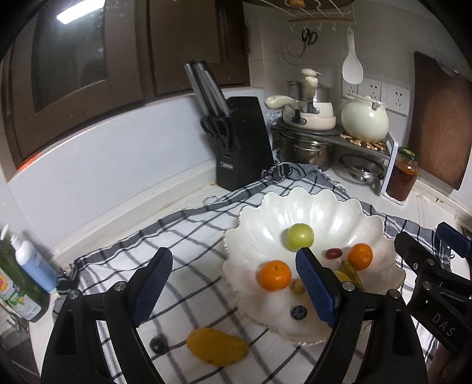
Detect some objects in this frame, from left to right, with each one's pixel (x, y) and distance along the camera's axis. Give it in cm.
- blueberry: [159, 344]; 16.8 cm
- yellow mango: [216, 348]; 16.0 cm
- black knife block: [250, 154]; 43.8 cm
- orange fruit: [273, 275]; 23.0 cm
- blueberry: [298, 312]; 19.7 cm
- green apple: [299, 235]; 27.8 cm
- red date: [333, 253]; 26.4 cm
- white scalloped bowl: [337, 225]; 31.6 cm
- yellow mango: [342, 277]; 19.0 cm
- orange fruit: [360, 255]; 22.8 cm
- cream ceramic pot: [365, 118]; 36.1 cm

